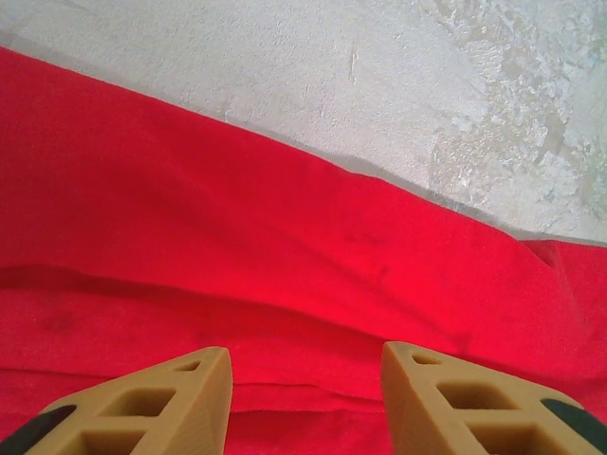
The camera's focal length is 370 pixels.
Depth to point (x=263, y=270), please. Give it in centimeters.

Roughly 17.0 centimeters from the viewpoint.

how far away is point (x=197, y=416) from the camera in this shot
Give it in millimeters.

69 millimeters, roughly.

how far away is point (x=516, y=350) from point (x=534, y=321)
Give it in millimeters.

Estimated: 22 millimeters.

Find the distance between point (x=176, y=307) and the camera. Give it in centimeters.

It's 15.8 centimeters away.

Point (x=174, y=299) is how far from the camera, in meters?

Estimated at 0.157 meters.

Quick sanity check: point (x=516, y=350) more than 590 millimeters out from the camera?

nope

